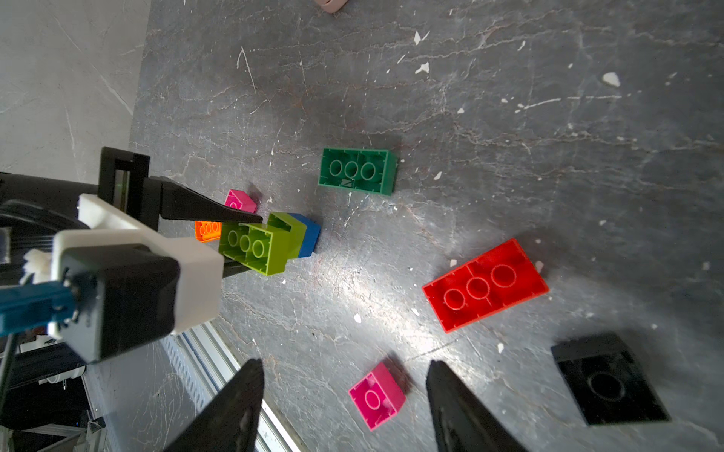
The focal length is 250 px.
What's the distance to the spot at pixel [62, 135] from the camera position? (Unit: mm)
537
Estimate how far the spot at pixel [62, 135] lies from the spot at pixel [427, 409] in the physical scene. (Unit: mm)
813
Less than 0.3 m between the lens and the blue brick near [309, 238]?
yes
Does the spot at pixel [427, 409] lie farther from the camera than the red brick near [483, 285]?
yes
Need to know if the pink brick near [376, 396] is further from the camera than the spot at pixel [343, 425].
no
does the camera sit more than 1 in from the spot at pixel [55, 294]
yes
